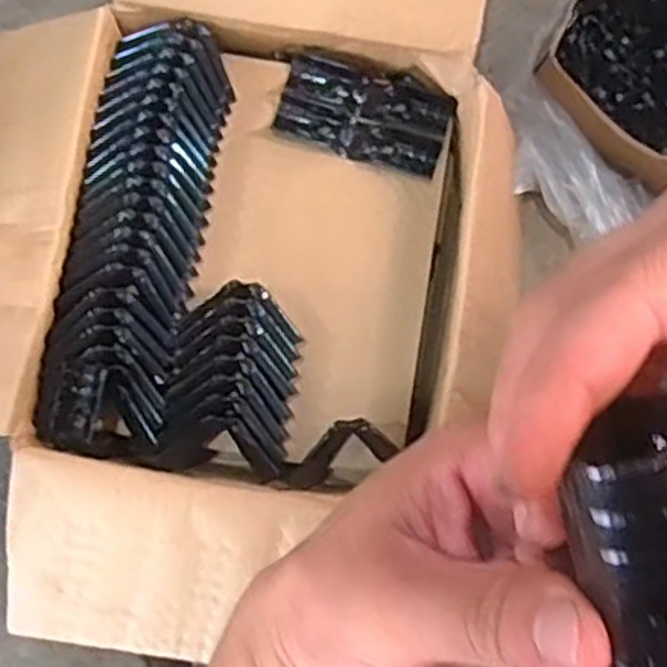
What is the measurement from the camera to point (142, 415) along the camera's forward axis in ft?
2.014

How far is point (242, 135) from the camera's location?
66.1cm

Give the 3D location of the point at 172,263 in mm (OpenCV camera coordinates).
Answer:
(-116, -52, 633)

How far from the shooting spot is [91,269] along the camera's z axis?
621mm

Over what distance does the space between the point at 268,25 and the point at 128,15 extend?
103 millimetres

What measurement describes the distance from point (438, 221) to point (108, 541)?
32.4 centimetres

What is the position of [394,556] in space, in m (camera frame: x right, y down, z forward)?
(0.017, 0.059, 0.233)

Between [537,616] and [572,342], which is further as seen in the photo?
[537,616]

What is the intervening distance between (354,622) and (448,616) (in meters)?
0.026

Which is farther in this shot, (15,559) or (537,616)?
(15,559)

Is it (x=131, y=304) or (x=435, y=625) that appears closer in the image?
(x=435, y=625)

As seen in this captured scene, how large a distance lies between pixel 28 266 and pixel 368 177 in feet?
0.828

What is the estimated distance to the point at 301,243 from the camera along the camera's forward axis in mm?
656

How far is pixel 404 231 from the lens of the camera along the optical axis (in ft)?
2.131

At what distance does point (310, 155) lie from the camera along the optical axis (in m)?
0.659

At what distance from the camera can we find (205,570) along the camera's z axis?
1.912 feet

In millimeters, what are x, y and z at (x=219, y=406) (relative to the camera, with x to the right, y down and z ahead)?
(-79, 50, 620)

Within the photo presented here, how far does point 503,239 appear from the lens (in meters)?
0.666

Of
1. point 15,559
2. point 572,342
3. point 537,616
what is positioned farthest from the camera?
point 15,559

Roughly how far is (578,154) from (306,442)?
0.315m

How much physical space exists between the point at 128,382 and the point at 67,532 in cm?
10.6

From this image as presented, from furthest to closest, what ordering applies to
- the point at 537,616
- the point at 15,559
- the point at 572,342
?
1. the point at 15,559
2. the point at 537,616
3. the point at 572,342

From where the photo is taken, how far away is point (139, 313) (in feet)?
2.038
